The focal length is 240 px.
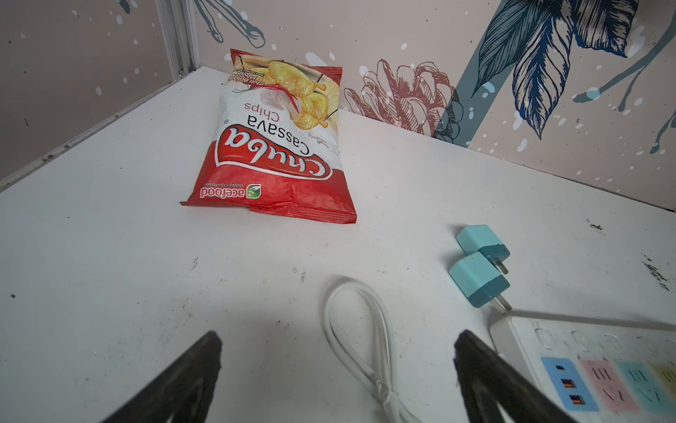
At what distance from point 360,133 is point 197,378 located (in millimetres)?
412

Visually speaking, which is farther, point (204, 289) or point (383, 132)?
point (383, 132)

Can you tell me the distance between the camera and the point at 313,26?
0.444 meters

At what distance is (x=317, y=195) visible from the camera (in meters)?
0.271

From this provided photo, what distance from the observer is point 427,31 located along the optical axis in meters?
0.431

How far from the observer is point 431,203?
35.5 centimetres

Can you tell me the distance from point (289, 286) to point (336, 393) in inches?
3.46

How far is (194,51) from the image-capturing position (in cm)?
48.5

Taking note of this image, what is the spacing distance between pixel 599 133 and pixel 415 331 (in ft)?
2.020

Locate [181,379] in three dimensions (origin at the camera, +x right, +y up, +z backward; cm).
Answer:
(-4.7, -4.9, -7.2)

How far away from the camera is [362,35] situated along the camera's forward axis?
0.446 m

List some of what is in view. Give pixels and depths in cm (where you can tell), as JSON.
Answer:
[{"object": "white cable", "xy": [380, 384]}, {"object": "counter", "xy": [109, 256], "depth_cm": 20.2}]

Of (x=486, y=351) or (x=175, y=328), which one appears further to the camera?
(x=175, y=328)

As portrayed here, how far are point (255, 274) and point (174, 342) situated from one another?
0.239 ft

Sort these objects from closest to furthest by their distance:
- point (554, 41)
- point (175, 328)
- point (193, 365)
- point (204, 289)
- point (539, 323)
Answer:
point (193, 365) < point (175, 328) < point (204, 289) < point (539, 323) < point (554, 41)

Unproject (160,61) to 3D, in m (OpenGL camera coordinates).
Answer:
(-0.336, 0.258, -0.453)

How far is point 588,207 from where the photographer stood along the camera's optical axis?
46.5cm

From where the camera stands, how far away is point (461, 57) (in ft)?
1.476
